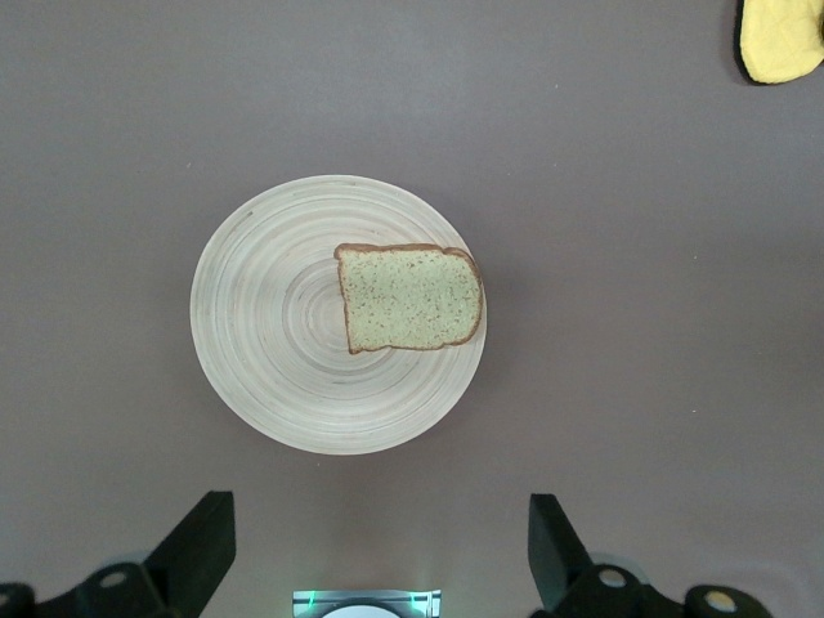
Where does the plate located at 267,301 sit relative to the end effector, in its frame, along all three axes? Roughly is fine. 15 centimetres to the left / 4 centimetres up / 36 centimetres forward.
Where does the bread located at 413,296 sit relative to the end effector, in its frame, along all three axes? Roughly is fine. 1 centimetre to the right / 5 centimetres up / 34 centimetres forward.
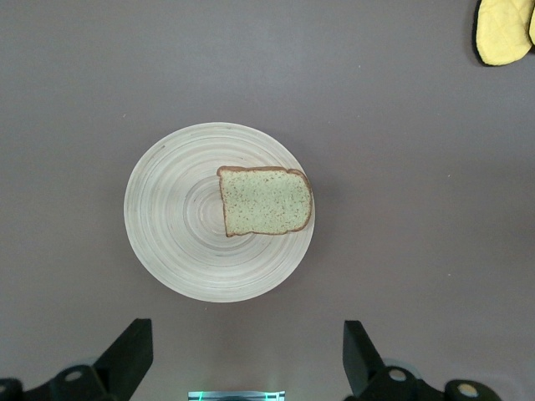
Where does the bread located at 266,200 sit relative to the end effector, in its frame, along all three axes? Roughly is fine. 0 centimetres to the right / 4 centimetres up / 35 centimetres forward.
Where does the plate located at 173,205 sit relative to the end effector, in its frame, along all three axes? Roughly is fine. 15 centimetres to the left / 3 centimetres up / 37 centimetres forward.
